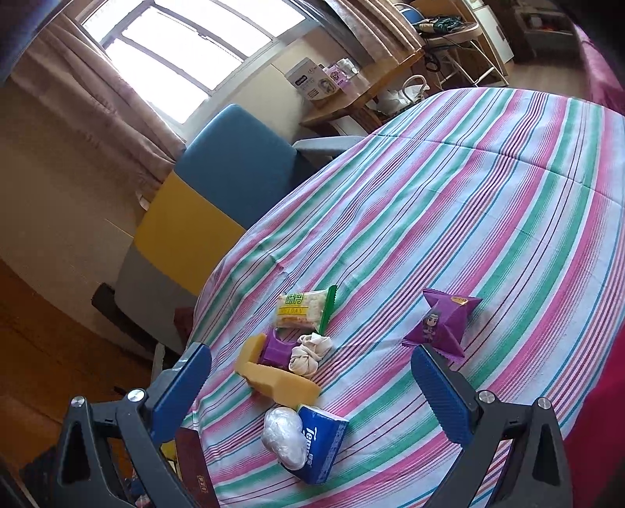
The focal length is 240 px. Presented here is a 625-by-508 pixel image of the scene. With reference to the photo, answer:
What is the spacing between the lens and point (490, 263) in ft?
0.57

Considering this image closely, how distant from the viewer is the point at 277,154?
85.4cm

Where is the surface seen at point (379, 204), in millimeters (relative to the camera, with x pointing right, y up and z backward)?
(101, 99, -330)

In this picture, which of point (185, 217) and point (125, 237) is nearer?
point (185, 217)

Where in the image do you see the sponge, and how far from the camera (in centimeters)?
(281, 381), 21.3 centimeters

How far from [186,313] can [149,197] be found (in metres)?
0.61

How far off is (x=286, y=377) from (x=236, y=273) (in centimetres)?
29.0

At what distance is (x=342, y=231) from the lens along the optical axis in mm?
362

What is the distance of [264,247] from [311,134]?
96.6cm

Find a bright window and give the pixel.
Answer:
[184, 51]

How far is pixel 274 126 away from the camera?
1.07 m

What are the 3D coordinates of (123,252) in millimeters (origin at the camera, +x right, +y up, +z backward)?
(-1050, 119, -1046)

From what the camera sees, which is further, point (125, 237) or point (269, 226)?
point (125, 237)

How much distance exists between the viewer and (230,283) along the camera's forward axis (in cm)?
46.4

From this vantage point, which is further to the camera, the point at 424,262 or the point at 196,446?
the point at 196,446

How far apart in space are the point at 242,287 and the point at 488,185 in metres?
0.43

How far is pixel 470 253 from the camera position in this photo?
7.72 inches

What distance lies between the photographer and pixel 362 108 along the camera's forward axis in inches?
26.12

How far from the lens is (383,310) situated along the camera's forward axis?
0.24 metres
